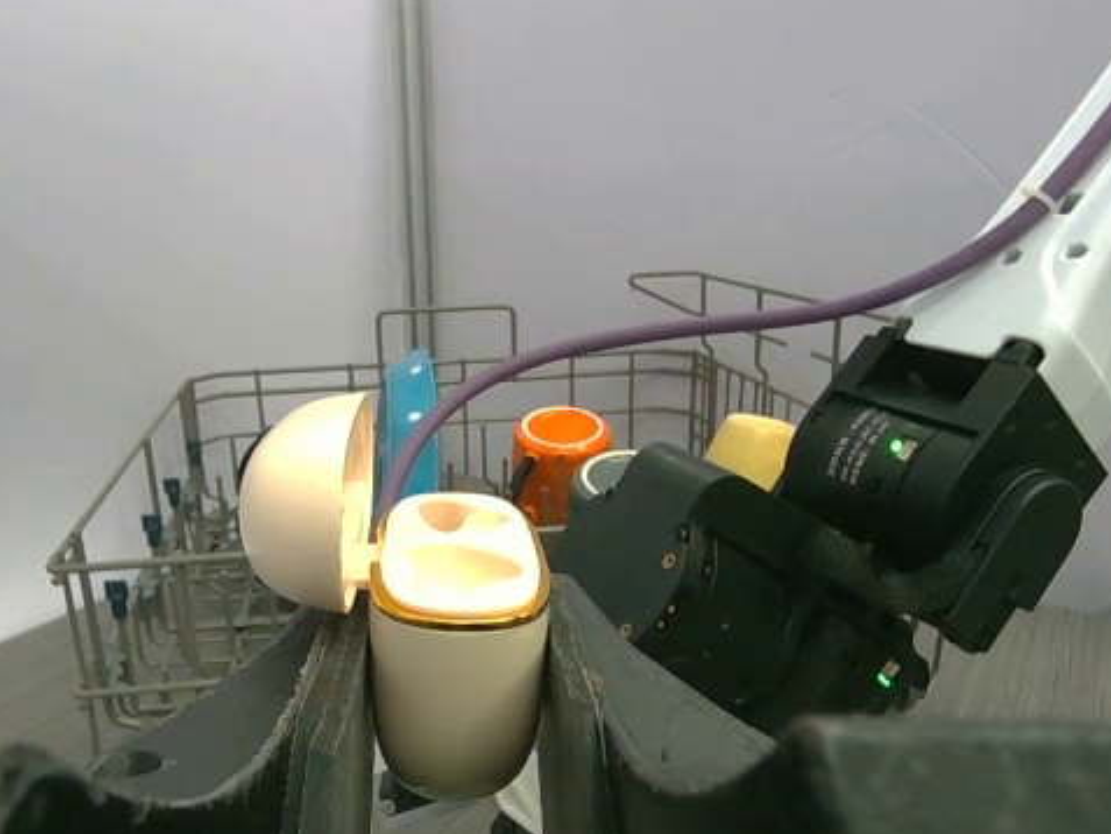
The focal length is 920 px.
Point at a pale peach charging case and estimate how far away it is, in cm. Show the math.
Pixel: (453, 569)
Edge pixels: (298, 411), (530, 749)
Span in the image = sqrt((530 - 298)**2 + (749 - 411)**2) = 410 px
Physical span ~ 5.0 cm
Distance = focal length * physical span / span in the image = 920 * 5.0 / 410 = 11.2 cm
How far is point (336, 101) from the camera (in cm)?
90.3
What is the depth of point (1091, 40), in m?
0.623
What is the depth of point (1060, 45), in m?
0.634
